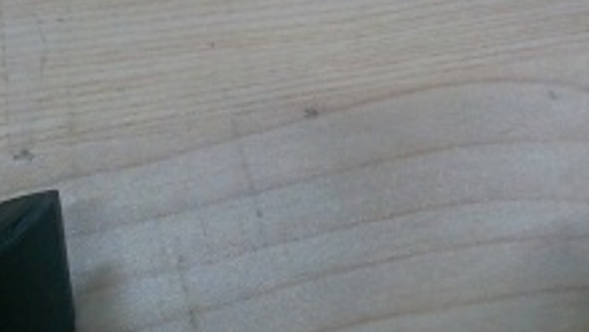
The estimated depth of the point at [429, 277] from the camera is 0.098 m.
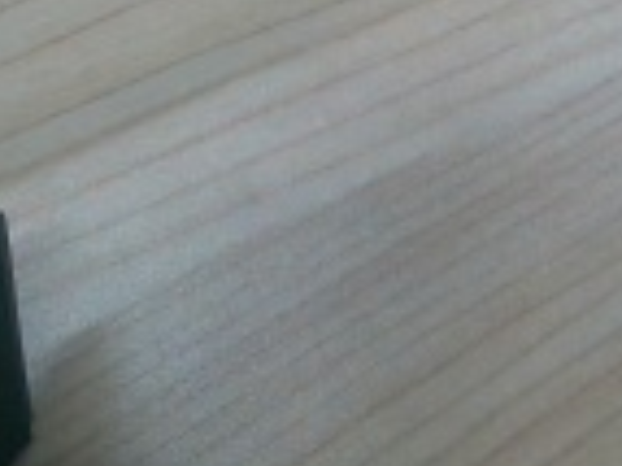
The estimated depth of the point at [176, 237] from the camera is 0.108 m.
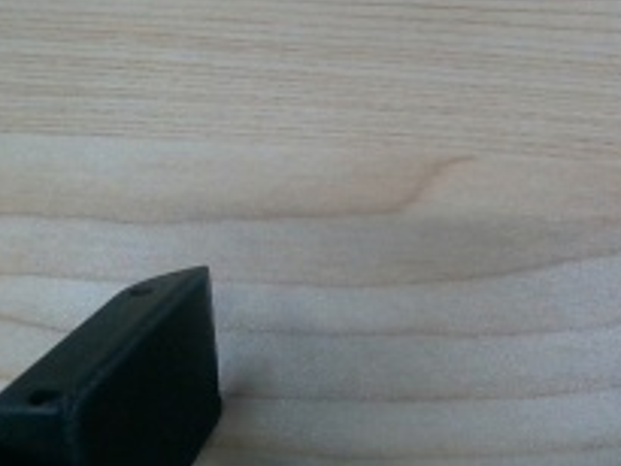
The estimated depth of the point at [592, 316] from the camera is 0.104 m.
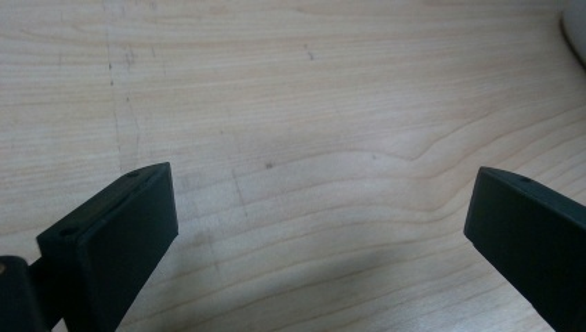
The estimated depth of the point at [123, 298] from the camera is 0.065 m.
